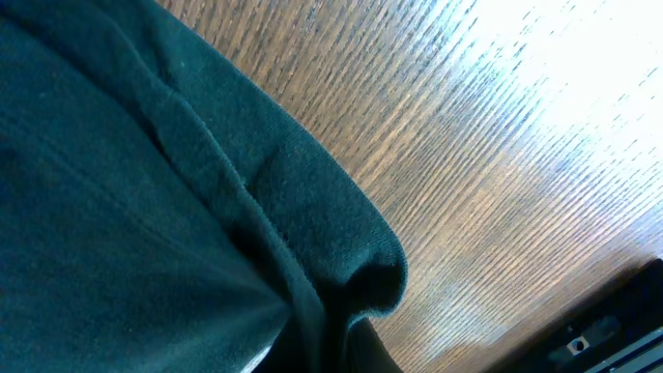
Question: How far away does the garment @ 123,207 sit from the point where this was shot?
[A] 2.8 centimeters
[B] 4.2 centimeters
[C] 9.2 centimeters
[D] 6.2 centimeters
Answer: [C]

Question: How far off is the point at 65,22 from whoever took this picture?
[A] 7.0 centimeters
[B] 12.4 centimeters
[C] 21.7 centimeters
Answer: [A]

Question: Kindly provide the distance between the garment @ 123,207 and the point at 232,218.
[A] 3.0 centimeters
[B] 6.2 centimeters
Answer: [A]

